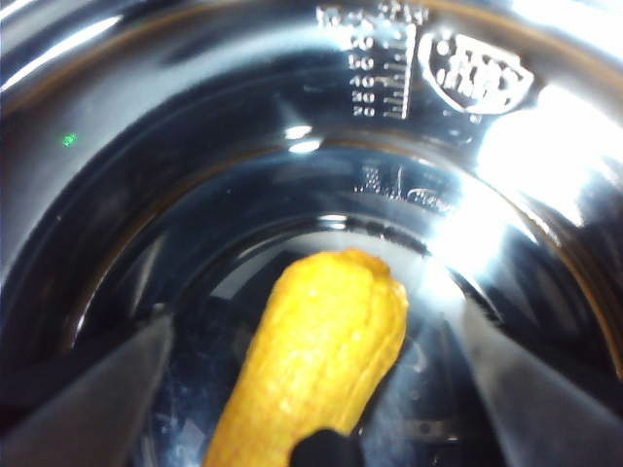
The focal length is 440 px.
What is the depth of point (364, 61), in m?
0.112
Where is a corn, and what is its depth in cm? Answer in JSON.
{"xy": [317, 366], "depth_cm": 11.1}
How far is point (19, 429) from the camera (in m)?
0.071
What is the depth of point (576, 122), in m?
0.102
